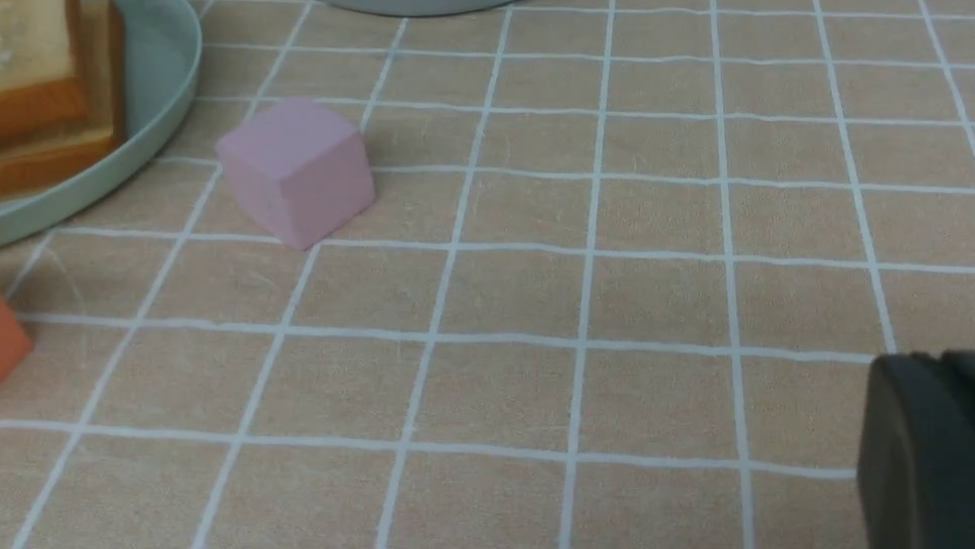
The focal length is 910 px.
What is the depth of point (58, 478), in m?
0.257
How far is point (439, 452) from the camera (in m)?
0.261
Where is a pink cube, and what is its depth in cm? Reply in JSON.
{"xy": [294, 158], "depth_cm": 30.3}
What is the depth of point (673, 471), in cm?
25.4
